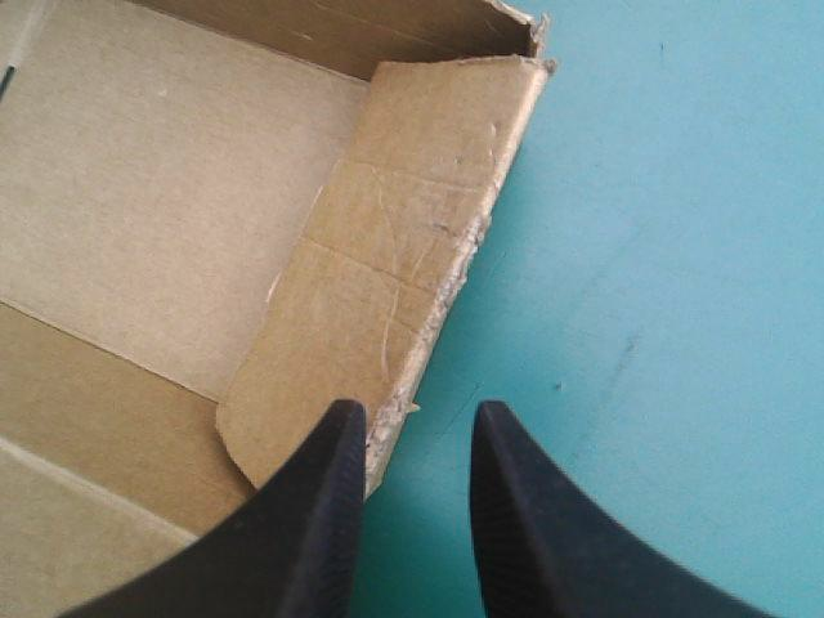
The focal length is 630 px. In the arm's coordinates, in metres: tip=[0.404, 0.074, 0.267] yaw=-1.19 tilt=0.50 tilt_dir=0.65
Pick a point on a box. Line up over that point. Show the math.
Box: pixel (250, 187)
Where the gripper would land: (466, 393)
Error right in the picture ≈ -0.102 m
Error up in the picture ≈ 0.096 m
Picture right, in the arm's axes = (cos(yaw), sin(yaw)) = (cos(-1.19), sin(-1.19)) = (0.372, -0.928)
Picture up, in the arm's axes = (-sin(yaw), cos(yaw)) = (0.928, 0.372)
Move = error right × picture right + error up × picture up = -0.102 × (0.372, -0.928) + 0.096 × (0.928, 0.372) = (0.051, 0.130) m
Goal = tip + move = (0.404, 0.074) + (0.051, 0.130) = (0.455, 0.204) m
Length of the move = √(0.051² + 0.130²) = 0.140 m
Lined up already (within 0.02 m)? 0.140 ≥ 0.02, so no
